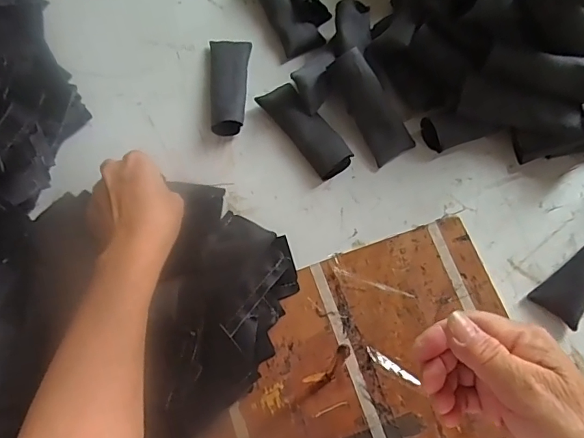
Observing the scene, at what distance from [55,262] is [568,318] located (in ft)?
1.47

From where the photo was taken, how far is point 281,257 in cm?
39.8

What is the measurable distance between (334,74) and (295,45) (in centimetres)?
7.1

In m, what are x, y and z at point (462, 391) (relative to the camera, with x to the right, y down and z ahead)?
(0.109, 0.111, 0.302)

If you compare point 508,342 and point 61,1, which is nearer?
point 508,342

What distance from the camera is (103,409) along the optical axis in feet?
0.85

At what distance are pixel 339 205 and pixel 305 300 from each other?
0.10 metres

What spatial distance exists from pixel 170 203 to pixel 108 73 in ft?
0.66

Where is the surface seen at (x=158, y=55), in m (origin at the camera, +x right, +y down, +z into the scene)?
(-0.141, -0.172, 0.494)

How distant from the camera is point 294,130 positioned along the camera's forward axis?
44.1 cm

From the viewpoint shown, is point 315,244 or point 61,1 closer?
point 315,244

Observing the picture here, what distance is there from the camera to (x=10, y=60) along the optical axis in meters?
0.46

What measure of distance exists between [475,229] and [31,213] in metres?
0.40

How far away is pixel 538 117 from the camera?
1.340ft

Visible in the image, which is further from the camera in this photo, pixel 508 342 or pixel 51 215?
pixel 51 215

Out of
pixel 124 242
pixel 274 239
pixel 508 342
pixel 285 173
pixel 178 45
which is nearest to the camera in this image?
pixel 508 342

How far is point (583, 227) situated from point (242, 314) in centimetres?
31.1

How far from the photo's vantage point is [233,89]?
1.485 feet

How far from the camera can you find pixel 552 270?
0.41 m

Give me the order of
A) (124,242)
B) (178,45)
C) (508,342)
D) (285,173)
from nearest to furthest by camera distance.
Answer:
1. (508,342)
2. (124,242)
3. (285,173)
4. (178,45)

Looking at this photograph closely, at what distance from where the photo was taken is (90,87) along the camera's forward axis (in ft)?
1.56

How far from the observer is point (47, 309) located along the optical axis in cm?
42.8

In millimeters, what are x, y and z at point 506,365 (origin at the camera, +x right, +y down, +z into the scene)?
(113, 77, 247)
